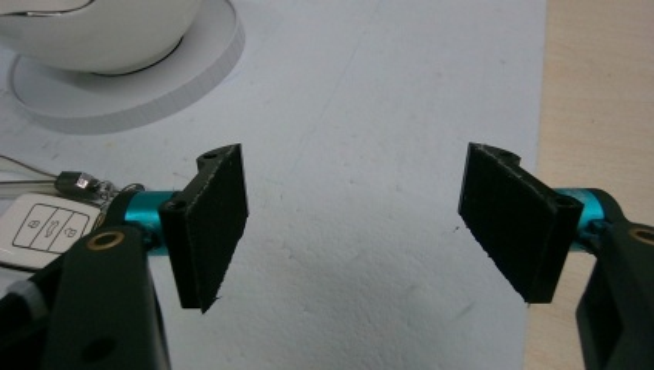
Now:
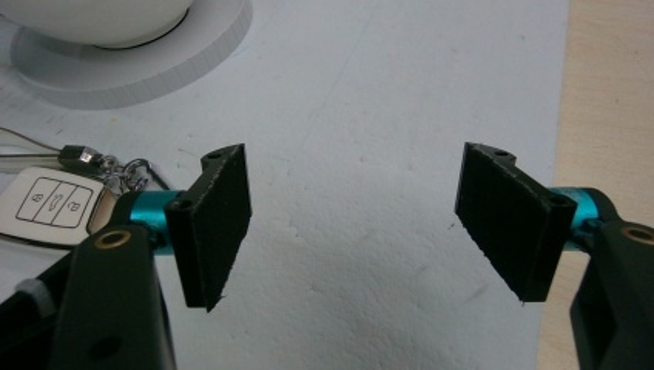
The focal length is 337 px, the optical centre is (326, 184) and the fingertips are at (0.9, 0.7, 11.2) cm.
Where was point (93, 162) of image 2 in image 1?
[90, 187]
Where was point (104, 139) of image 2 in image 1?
[99, 164]
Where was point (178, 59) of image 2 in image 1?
[172, 84]
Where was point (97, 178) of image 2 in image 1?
[95, 203]
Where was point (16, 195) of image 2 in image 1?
[12, 221]
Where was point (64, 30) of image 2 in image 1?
[62, 60]
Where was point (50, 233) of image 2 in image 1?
[45, 259]
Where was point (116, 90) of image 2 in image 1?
[111, 115]
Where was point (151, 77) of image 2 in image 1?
[147, 103]
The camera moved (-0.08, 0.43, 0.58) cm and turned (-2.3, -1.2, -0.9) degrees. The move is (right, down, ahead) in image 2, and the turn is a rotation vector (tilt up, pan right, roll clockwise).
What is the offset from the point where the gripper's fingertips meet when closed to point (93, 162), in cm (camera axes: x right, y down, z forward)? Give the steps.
In image 1: (90, 187)
Lens distortion: small
With the camera's turn undone = (90, 187) rotated by (2.3, 1.2, 0.9) degrees = (100, 170)
Disparity in y = 170 - 162 = 8 px, too small to triangulate
Estimated depth: about 16.9 cm
Right of the camera = (x - centre x) * depth / focal length = (93 - 326) * 16.9 / 337 = -11.7 cm
Down from the camera = (y - centre y) * depth / focal length = (162 - 184) * 16.9 / 337 = -1.1 cm
From the fingertips = (right, down, depth) - fingertips = (-11.7, -1.1, 16.9) - (0.9, 0.7, 11.2) = (-12.6, -1.8, 5.7) cm
Would the fingertips close on that exact spot? no
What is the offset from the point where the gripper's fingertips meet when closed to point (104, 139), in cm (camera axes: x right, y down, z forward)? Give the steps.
In image 1: (99, 164)
Lens distortion: small
With the camera's turn undone = (99, 164) rotated by (2.3, 1.2, 0.9) degrees = (109, 147)
Disparity in y = 147 - 139 = 8 px, too small to triangulate
Estimated depth: about 19.4 cm
Right of the camera: about -13.0 cm
Down from the camera: about -2.6 cm
From the fingertips = (right, down, depth) - fingertips = (-13.0, -2.6, 19.4) - (0.9, 0.7, 11.2) = (-13.9, -3.3, 8.2) cm
Would the fingertips close on that exact spot? no
